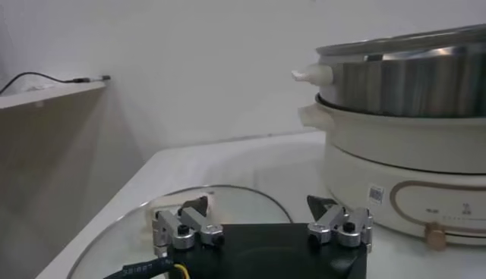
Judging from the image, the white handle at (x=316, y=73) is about 51 mm long.
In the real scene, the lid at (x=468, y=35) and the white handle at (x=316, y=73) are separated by 144 mm, point to point.
